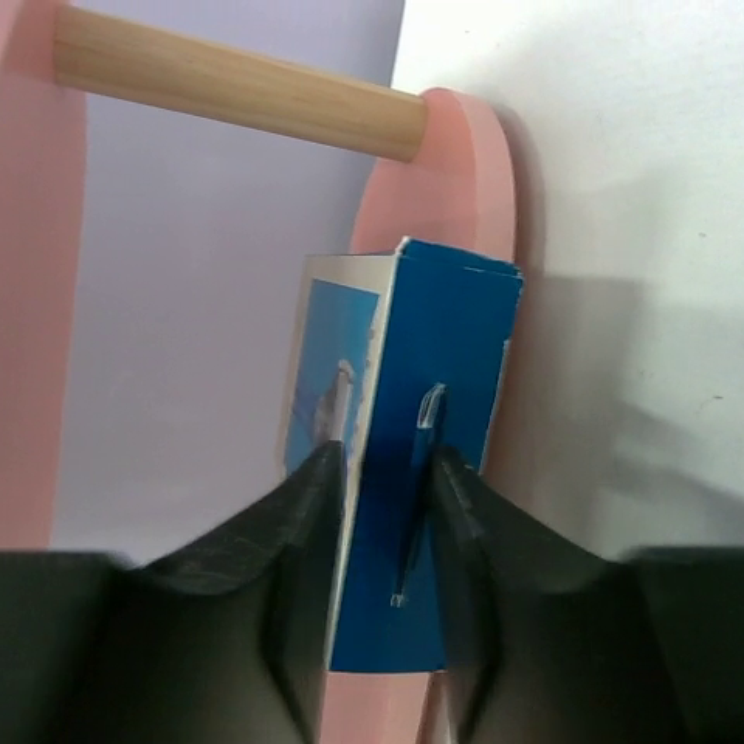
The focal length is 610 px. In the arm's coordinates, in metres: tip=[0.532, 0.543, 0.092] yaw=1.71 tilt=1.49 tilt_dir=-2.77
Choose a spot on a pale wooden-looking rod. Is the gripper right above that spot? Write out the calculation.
Pale wooden-looking rod: pixel (117, 58)
Where the gripper would land: (375, 446)
Error right in the picture ~ -0.040 m
Error up in the picture ~ 0.155 m
Picture right, in the arm's axes = (cos(yaw), sin(yaw)) = (cos(1.71), sin(1.71)) = (-0.139, 0.990)
Picture up, in the arm's axes = (-sin(yaw), cos(yaw)) = (-0.990, -0.139)
Move = error right * picture right + error up * picture up = -0.040 * (-0.139, 0.990) + 0.155 * (-0.990, -0.139) = (-0.148, -0.061) m
Goal = tip + move = (0.532, 0.543) + (-0.148, -0.061) = (0.384, 0.482) m
Distance to move = sqrt((-0.148)**2 + (-0.061)**2) = 0.160 m
Lined up (within 0.02 m)? 0.160 >= 0.02, so no
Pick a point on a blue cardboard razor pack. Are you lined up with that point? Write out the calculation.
Blue cardboard razor pack: pixel (402, 332)
Where the gripper would land: (375, 446)
Error right in the picture ~ 0.019 m
Error up in the picture ~ 0.022 m
Picture right, in the arm's axes = (cos(yaw), sin(yaw)) = (cos(1.71), sin(1.71)) = (-0.139, 0.990)
Picture up, in the arm's axes = (-sin(yaw), cos(yaw)) = (-0.990, -0.139)
Move = error right * picture right + error up * picture up = 0.019 * (-0.139, 0.990) + 0.022 * (-0.990, -0.139) = (-0.024, 0.016) m
Goal = tip + move = (0.532, 0.543) + (-0.024, 0.016) = (0.508, 0.559) m
Distance to move = sqrt((-0.024)**2 + 0.016**2) = 0.029 m
Lined up (within 0.02 m)? 0.029 >= 0.02, so no
